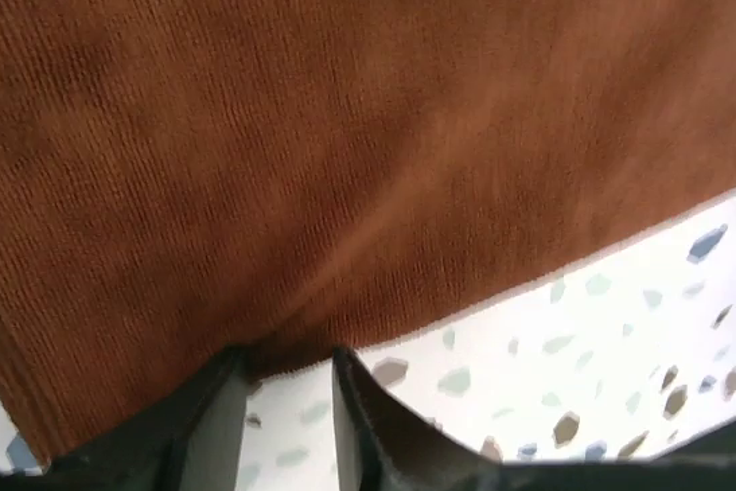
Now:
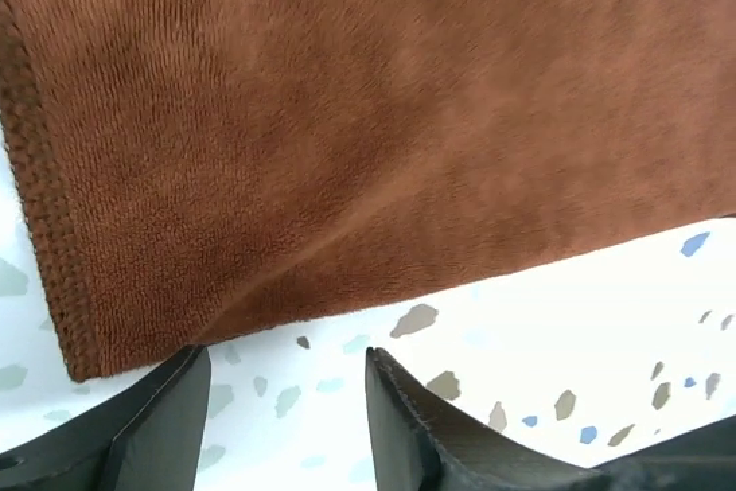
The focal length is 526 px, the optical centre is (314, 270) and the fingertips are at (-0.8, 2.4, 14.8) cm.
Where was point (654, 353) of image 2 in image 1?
[667, 358]
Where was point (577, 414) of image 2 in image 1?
[581, 435]
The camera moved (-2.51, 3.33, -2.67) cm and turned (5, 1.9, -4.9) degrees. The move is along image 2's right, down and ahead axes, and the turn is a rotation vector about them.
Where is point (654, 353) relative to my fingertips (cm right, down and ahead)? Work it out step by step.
Match in image 1: (667, 358)
Lens distortion: small
Corrected for the turn = (667, 358) rotated by (-5, -1.9, 4.9) degrees = (639, 433)
Shift in y = 433 − 353 = 80 px
Pixels from centre = 433 − 270 = 163 px
Depth = (focal length × move down − pixels from centre × move ahead) / shift = (526 × 3.33 − 163 × (-2.67)) / 80 = (1751.58 − (-435.21)) / 80 = 2186.79 / 80 = 27.3 cm
Right of the camera ≈ 17.9 cm
Down from the camera ≈ 4.3 cm
Offset = (right, down, depth) − fingertips = (17.9, 4.3, 27.3) − (-0.8, 2.4, 14.8) = (18.7, 1.9, 12.5) cm
If I closed now, would that point be between the fingertips? no
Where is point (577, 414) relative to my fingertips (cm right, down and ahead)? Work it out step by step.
Match in image 1: (581, 435)
Lens distortion: small
Corrected for the turn = (581, 435) rotated by (-5, -1.9, 4.9) degrees = (551, 506)
Shift in y = 506 − 414 = 92 px
Pixels from centre = 506 − 270 = 236 px
Depth = (focal length × move down − pixels from centre × move ahead) / shift = (526 × 3.33 − 236 × (-2.67)) / 92 = (1751.58 − (-630.12)) / 92 = 2381.7 / 92 = 25.9 cm
Right of the camera ≈ 13.1 cm
Down from the camera ≈ 7.2 cm
Offset = (right, down, depth) − fingertips = (13.1, 7.2, 25.9) − (-0.8, 2.4, 14.8) = (13.9, 4.8, 11.1) cm
If I closed now, would that point be between the fingertips? no
